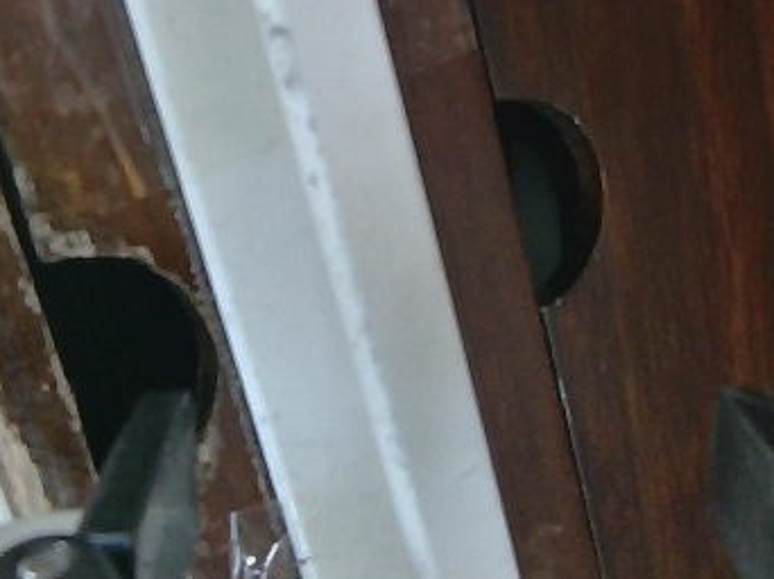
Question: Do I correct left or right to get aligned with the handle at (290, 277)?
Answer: left

